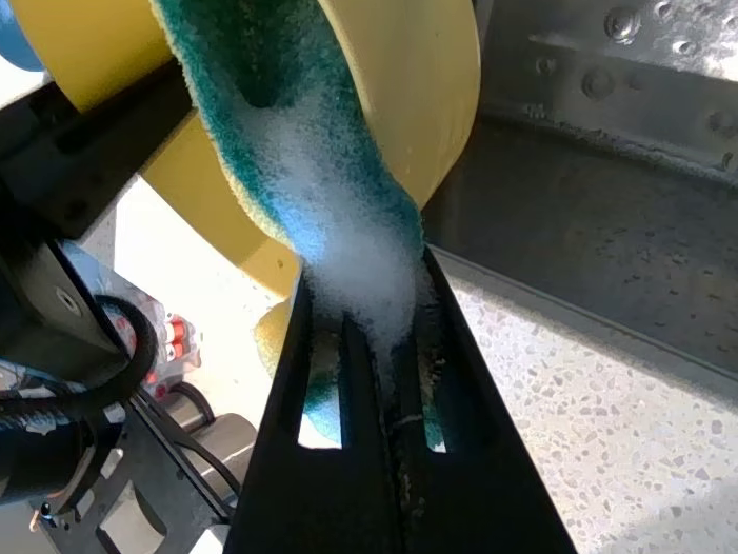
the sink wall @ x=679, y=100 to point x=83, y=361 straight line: 348 mm
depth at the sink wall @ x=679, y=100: 389 mm
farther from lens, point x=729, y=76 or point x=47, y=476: point x=47, y=476
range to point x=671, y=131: 395 mm
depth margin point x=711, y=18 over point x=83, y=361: 199 mm
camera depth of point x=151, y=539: 491 mm
